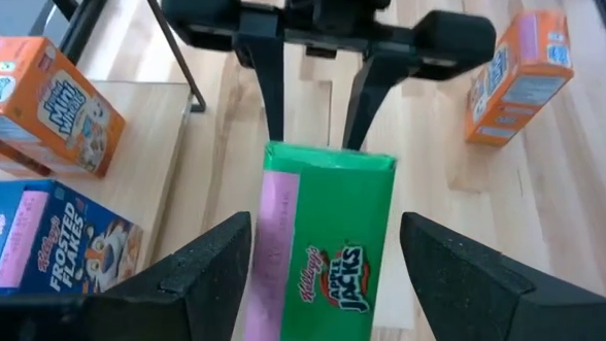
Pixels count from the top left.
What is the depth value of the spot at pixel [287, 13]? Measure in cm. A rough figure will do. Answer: 19 centimeters
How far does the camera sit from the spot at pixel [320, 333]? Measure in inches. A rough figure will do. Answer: 4 inches
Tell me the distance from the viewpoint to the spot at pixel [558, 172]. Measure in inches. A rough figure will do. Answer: 15 inches
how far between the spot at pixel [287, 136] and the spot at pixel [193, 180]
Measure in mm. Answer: 121 millimeters
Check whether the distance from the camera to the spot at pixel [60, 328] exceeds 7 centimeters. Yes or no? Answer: No
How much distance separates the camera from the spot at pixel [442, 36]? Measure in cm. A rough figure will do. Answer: 18 centimeters
